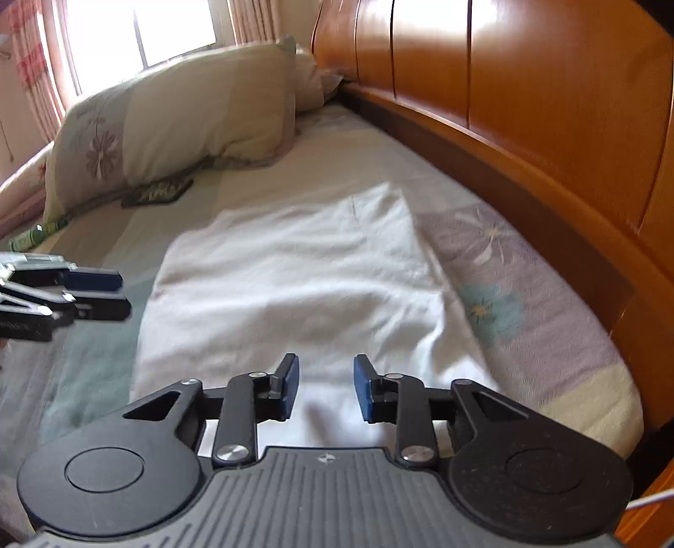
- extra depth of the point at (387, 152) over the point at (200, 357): 24.9 cm
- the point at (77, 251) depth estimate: 41.0 cm
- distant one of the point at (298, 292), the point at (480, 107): The point at (480, 107)
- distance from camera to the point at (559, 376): 14.4 cm
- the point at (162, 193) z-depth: 48.4 cm
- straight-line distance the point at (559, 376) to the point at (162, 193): 59.0 cm
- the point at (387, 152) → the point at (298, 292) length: 31.8 cm
